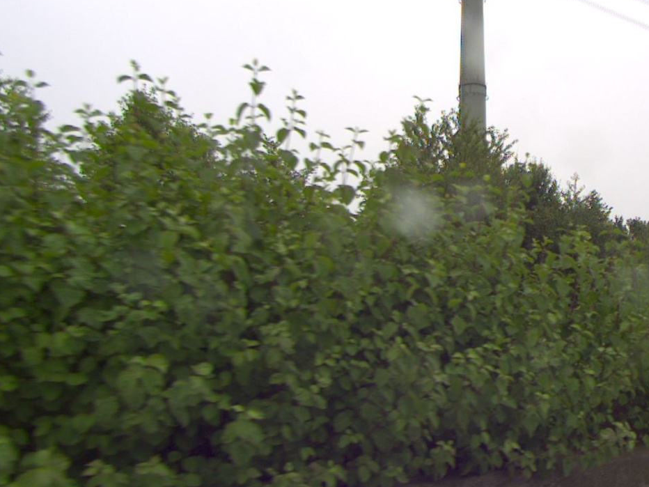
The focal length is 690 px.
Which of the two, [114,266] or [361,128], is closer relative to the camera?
[114,266]

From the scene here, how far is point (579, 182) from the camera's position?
3621 cm

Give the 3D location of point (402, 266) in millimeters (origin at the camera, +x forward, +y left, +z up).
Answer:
(2584, -300, -82)

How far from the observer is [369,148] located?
2.76m

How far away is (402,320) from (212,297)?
0.60 metres

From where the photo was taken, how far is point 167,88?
262 cm

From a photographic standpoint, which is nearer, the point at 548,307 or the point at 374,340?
the point at 374,340

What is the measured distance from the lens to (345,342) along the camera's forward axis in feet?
7.81

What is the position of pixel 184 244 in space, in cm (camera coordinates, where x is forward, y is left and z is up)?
(252, 48, -1)

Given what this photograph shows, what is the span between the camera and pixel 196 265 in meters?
2.20

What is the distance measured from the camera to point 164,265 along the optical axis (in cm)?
201

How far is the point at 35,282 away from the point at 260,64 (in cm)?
99

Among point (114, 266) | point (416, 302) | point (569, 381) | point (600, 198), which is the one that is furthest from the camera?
point (600, 198)

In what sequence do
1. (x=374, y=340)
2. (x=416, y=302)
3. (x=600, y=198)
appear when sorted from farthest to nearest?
(x=600, y=198), (x=416, y=302), (x=374, y=340)

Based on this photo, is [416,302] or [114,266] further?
[416,302]

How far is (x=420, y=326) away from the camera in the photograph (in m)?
2.65

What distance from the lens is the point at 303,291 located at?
7.52 feet

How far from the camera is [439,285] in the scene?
111 inches

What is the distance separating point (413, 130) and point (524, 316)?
3.20 ft

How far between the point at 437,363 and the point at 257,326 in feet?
2.57

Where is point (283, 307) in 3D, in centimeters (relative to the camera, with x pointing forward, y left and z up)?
(223, 13, -20)

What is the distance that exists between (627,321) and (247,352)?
5.70 feet

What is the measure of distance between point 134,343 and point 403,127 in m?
1.18
